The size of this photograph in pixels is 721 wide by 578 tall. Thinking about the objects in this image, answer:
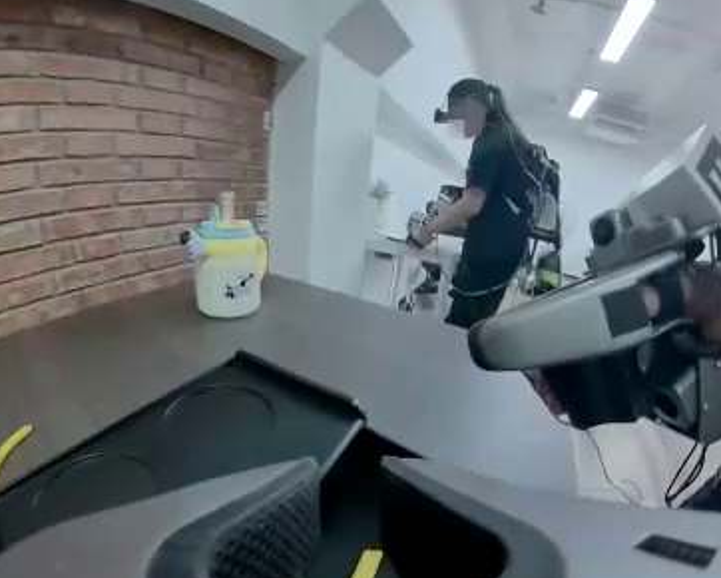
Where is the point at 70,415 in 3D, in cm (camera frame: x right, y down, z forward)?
(-31.1, 13.0, 22.4)

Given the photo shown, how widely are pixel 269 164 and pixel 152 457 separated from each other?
103.0 centimetres

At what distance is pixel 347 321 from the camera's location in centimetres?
54.6

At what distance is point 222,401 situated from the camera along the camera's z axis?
0.688ft

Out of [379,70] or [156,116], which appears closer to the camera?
[156,116]

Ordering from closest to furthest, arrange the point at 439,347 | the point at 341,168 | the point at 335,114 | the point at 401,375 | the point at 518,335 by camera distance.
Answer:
the point at 518,335 < the point at 401,375 < the point at 439,347 < the point at 335,114 < the point at 341,168

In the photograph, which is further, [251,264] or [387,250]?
[387,250]

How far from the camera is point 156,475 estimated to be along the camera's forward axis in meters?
0.137

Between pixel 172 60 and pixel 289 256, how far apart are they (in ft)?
2.295

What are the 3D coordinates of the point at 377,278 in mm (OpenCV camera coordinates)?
(105, -69, 1864)

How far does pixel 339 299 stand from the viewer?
64.9 centimetres

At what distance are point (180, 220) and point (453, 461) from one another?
842mm

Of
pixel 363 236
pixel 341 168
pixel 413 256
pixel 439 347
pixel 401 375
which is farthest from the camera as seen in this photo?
pixel 413 256

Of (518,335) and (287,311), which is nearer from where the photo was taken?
(518,335)

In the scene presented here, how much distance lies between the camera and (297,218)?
3.308 feet

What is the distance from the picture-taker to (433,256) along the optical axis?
144.0cm

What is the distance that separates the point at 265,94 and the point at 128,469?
109.3 centimetres

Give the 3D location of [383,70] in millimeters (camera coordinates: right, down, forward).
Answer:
(99, -887, 1088)

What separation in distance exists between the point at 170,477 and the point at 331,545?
0.399ft

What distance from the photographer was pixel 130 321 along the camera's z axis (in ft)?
1.423

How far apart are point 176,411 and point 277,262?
0.940 meters

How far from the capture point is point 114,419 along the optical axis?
0.238 m

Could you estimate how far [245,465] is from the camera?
0.160 metres
